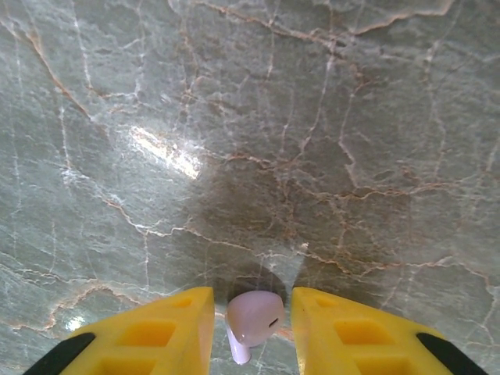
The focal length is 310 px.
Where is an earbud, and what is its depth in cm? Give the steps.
Pixel: (255, 312)
Edge pixels: (228, 303), (267, 337)
Span in the image = √((267 - 228)² + (337 - 303)²) = 52 px
Real span ≈ 1.5 cm
Depth = focal length · real span / span in the image = 310 · 1.5 / 52 = 8.9 cm
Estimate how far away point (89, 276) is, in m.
0.10
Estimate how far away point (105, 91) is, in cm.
7.4
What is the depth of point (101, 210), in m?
0.09
